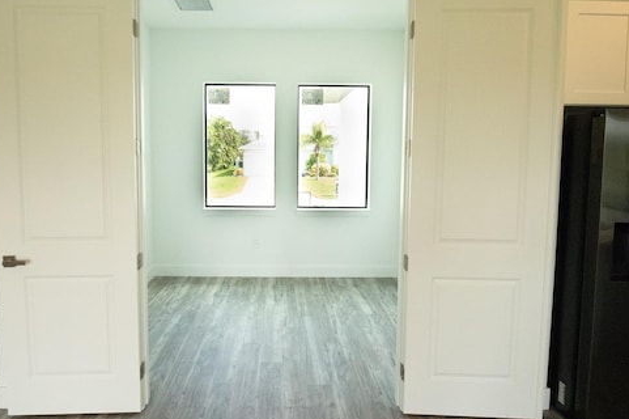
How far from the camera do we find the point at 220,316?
381cm

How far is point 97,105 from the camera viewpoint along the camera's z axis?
1.99 m

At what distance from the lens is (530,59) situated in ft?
7.24

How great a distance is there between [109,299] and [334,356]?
1804mm

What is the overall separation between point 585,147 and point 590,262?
0.64m

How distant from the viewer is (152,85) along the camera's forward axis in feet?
14.8

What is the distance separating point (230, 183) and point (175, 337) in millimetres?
2023

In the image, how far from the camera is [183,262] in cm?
487

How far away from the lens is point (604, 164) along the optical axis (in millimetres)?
2181

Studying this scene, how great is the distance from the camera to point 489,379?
245 centimetres

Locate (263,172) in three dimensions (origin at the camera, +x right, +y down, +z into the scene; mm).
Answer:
(-666, -481, 4758)

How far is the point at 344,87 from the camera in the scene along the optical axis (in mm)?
4698

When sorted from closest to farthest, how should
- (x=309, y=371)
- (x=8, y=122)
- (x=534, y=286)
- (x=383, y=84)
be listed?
(x=8, y=122), (x=534, y=286), (x=309, y=371), (x=383, y=84)

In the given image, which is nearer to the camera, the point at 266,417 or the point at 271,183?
the point at 266,417

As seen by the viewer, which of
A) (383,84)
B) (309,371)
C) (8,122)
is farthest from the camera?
(383,84)

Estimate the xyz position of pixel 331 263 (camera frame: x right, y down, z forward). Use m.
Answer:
(0.19, 0.69, 5.03)

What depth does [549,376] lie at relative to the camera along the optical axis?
263 cm

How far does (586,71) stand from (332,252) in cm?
327

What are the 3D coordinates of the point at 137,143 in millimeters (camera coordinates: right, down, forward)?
(-1053, -393, 2132)

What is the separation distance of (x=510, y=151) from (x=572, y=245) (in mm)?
675

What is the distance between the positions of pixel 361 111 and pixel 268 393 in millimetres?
3389

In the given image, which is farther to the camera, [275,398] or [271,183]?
[271,183]

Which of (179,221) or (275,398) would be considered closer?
(275,398)
